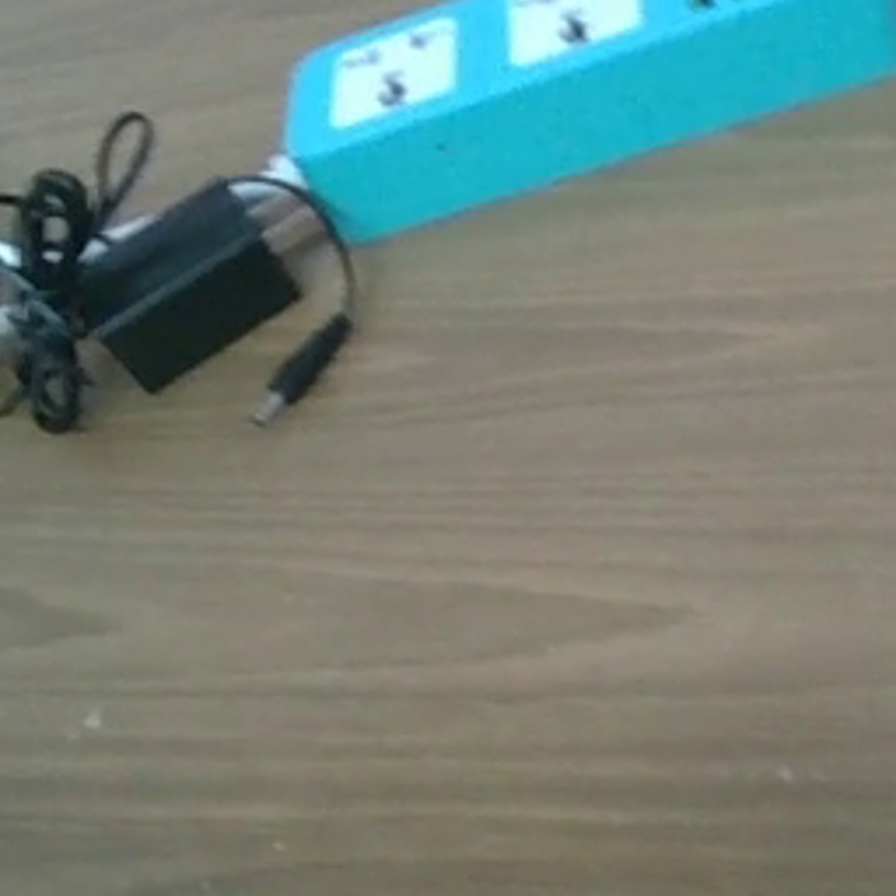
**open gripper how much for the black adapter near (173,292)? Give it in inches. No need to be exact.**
2 in

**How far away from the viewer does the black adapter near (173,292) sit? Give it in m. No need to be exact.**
0.34 m

